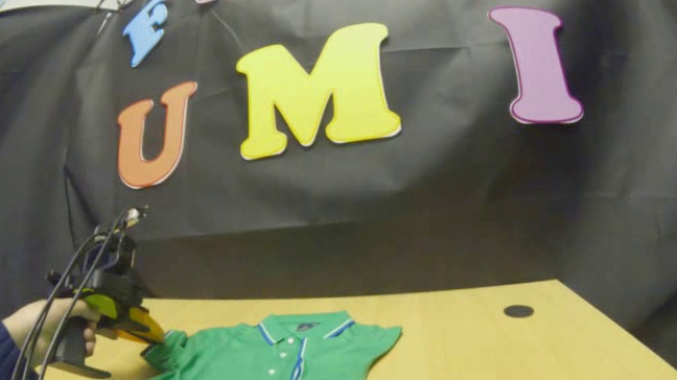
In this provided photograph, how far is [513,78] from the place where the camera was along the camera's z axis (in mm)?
552

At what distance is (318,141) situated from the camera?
0.680 meters

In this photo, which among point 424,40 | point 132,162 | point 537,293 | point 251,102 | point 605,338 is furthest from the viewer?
point 132,162

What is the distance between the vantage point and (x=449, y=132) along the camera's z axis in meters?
0.598

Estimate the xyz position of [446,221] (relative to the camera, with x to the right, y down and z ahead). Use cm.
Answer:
(20.6, 6.5, 61.2)

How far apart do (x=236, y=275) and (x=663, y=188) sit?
3.171 ft

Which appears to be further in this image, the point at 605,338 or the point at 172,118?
the point at 172,118

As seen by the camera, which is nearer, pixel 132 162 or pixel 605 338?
pixel 605 338

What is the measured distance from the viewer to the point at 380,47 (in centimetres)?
65.9

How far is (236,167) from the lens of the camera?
72.6cm

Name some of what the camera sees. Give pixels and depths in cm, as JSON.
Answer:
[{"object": "wooden tabletop", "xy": [546, 372], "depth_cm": 28.4}]

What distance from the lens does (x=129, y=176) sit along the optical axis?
0.819 m

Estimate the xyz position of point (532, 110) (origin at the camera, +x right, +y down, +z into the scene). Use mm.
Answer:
(347, -189, 534)

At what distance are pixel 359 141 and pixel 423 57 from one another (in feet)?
0.798

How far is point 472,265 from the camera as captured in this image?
0.613m

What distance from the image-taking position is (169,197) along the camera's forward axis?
0.770 meters

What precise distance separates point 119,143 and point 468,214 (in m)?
0.973

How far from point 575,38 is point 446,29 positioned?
282mm
